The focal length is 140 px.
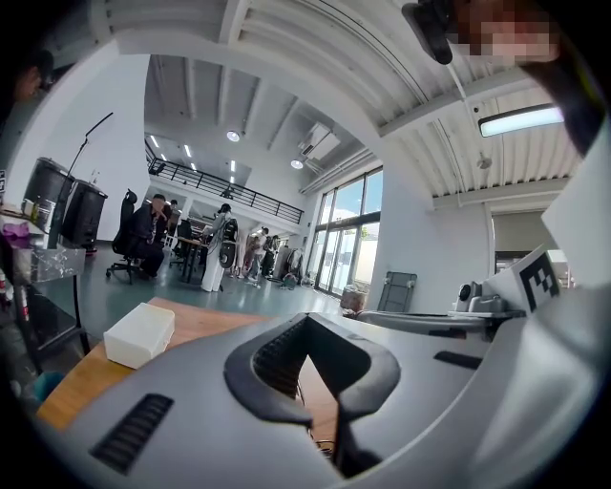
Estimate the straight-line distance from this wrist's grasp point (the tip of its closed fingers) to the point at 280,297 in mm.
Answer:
3382

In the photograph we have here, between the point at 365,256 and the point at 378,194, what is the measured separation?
1960 mm

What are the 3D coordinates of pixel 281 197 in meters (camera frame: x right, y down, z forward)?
(-1.183, -2.278, 6.803)

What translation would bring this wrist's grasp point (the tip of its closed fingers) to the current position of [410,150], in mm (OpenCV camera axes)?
(1456, -1352, 1420)

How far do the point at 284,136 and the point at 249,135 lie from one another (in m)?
1.769

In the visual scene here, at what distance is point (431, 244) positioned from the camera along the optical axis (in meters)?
2.246

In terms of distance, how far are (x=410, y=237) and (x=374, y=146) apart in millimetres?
2120

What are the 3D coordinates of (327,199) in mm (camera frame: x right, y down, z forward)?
(1031, -2050, 6401)

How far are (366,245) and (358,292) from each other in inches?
56.81

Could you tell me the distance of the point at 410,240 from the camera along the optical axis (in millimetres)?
2670

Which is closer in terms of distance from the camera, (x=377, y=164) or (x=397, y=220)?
(x=397, y=220)

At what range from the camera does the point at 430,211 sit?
94.15 inches

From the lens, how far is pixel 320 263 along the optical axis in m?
5.565

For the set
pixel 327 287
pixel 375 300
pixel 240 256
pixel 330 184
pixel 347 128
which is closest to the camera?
pixel 347 128

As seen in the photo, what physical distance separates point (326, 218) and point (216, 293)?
5001 millimetres

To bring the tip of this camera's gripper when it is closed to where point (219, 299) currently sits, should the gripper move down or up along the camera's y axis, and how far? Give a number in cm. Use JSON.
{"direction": "down", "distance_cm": 82.0}

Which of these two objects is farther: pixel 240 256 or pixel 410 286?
pixel 240 256

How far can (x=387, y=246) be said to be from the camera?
311.0 cm

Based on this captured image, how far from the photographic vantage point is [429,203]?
222.7cm

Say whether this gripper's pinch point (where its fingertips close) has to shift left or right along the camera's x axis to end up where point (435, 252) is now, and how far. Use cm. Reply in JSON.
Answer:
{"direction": "right", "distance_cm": 242.1}

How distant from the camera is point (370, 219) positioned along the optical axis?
4.012 m

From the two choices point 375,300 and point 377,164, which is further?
point 377,164

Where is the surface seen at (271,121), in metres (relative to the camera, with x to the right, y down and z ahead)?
(-1.322, -4.787, 4.584)

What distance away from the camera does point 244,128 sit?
487.8 cm

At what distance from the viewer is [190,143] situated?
455.4 centimetres

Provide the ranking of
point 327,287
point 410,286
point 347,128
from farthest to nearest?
point 327,287, point 410,286, point 347,128

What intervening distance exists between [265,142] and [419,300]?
7983 mm
